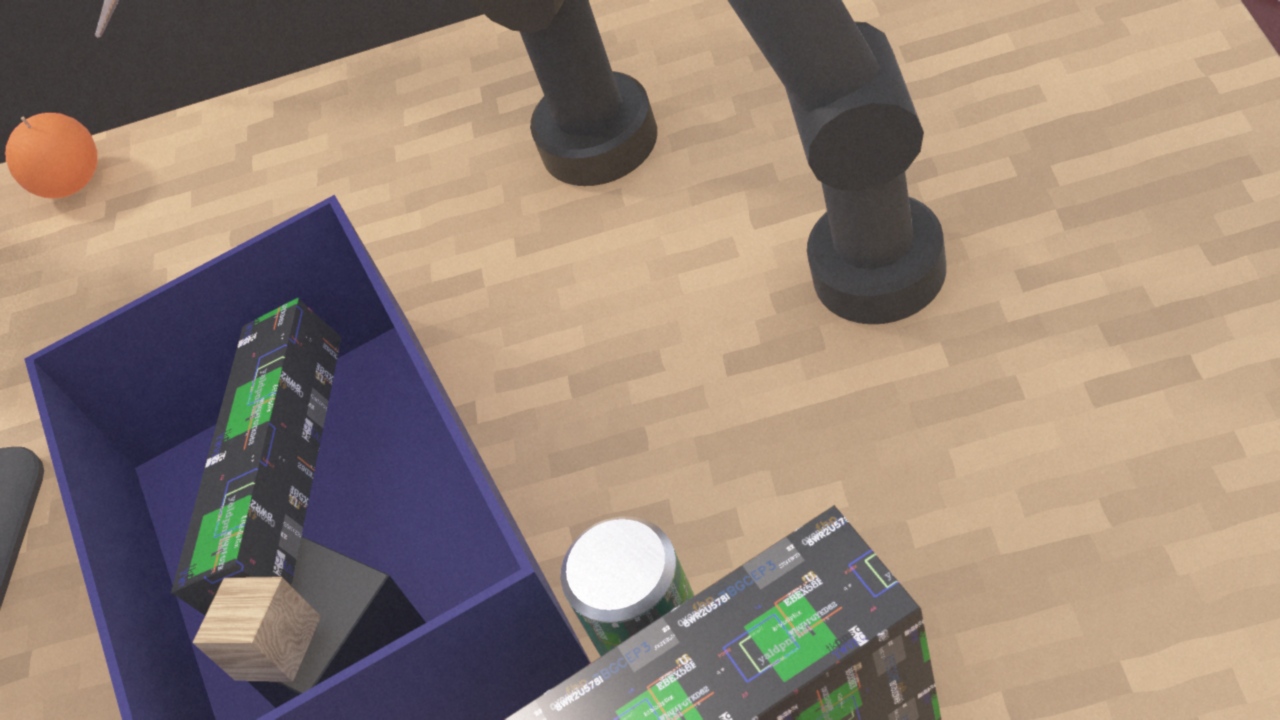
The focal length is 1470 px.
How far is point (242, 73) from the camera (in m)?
1.40
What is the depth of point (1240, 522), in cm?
73.9
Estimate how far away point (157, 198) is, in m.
1.09
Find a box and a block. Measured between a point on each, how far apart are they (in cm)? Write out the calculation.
Box: at (261, 455), depth ≈ 76.8 cm
Block: at (257, 629), depth ≈ 69.2 cm
Gap in the image plane ≈ 7.9 cm
Depth gap = 76.8 - 69.2 = 7.6 cm
Straight-line distance = √(gap in the image plane² + depth gap²) = √(7.9² + 7.6²) = 11.0 cm
